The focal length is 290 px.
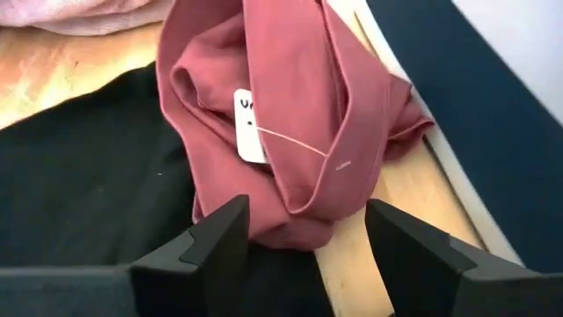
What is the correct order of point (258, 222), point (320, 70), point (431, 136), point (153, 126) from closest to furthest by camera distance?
point (258, 222)
point (320, 70)
point (153, 126)
point (431, 136)

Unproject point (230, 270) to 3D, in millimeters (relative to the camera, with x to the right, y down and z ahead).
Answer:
(-15, 30, 79)

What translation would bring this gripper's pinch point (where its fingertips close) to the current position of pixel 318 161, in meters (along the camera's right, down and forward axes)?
(0.005, -0.018, 0.020)

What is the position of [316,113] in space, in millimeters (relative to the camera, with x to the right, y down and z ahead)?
(16, -23, 135)

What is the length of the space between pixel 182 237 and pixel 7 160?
14.8 cm

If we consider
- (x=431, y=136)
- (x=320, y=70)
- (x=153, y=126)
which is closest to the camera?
(x=320, y=70)

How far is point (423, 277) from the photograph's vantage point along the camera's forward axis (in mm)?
71

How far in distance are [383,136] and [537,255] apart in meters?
0.10

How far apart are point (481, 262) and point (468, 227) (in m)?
0.15

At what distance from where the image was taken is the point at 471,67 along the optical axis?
0.550ft

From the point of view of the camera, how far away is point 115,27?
0.22 meters

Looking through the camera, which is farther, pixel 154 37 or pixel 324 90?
pixel 154 37

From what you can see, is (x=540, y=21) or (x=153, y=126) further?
(x=153, y=126)

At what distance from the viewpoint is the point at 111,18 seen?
210mm

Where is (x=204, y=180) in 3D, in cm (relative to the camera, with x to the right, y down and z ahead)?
(-3.2, 0.8, 11.6)

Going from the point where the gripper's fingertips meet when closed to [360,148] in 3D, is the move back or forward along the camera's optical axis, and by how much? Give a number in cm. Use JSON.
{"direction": "forward", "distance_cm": 2.4}

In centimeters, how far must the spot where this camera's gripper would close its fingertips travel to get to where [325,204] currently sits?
1.7

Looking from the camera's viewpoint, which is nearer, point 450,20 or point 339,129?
point 339,129

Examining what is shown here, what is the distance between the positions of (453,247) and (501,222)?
0.14 metres

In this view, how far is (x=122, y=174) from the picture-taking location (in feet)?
0.51

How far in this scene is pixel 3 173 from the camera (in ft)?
0.48

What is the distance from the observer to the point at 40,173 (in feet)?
0.49

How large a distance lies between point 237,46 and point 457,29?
133 mm

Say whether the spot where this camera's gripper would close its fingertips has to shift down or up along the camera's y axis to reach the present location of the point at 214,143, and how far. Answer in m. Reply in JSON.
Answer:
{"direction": "up", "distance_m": 0.026}

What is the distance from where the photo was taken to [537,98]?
13.4cm

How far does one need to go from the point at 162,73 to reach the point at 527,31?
0.17 meters

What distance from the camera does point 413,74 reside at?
223 millimetres
